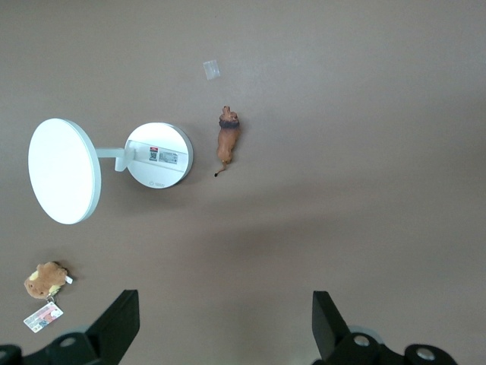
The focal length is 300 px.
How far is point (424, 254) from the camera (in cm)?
56.5
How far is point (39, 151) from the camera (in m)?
0.334
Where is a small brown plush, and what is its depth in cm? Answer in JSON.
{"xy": [46, 281], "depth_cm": 58.8}
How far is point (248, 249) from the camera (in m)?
0.583
